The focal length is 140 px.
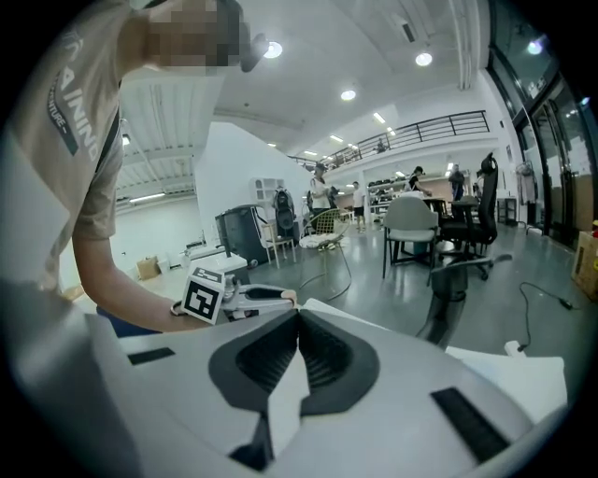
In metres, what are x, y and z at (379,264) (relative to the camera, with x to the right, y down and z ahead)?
(1.010, 0.322, 1.648)

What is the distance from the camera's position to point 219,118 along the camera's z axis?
405.0 cm

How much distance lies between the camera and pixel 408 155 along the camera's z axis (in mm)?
3568

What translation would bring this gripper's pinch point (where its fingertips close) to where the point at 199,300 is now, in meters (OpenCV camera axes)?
(-0.155, 0.044, 0.080)

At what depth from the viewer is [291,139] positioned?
669.1 cm

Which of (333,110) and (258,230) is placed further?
(333,110)

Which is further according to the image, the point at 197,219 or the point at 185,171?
the point at 197,219

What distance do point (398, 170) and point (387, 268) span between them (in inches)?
203.50

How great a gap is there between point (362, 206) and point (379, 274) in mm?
3292

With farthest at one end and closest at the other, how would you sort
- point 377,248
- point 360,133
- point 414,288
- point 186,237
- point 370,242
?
1. point 360,133
2. point 186,237
3. point 370,242
4. point 377,248
5. point 414,288

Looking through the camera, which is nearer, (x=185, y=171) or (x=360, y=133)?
(x=185, y=171)

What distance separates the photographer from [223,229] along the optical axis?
2375 millimetres

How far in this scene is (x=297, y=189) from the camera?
4.129 m

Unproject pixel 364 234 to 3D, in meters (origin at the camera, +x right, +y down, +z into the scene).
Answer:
(1.663, -0.122, 3.465)

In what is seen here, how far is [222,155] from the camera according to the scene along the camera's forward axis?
2747mm

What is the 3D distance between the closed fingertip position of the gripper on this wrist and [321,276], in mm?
1604

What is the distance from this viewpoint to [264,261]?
2461 millimetres

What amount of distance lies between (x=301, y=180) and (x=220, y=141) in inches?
98.38

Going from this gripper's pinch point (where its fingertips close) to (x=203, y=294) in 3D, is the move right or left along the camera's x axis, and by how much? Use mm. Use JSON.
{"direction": "left", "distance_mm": 147}

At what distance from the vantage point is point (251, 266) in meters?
2.290

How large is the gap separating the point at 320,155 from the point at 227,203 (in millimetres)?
6460

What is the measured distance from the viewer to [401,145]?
155.84 inches

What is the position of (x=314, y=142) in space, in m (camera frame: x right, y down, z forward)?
(0.704, -5.002, 6.386)

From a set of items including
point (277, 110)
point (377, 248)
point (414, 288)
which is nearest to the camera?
point (414, 288)

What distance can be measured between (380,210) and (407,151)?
241.5 centimetres

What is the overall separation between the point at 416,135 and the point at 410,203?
5.315 metres

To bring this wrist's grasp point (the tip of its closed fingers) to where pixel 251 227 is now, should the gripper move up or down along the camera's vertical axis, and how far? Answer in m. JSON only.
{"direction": "up", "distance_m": 0.256}
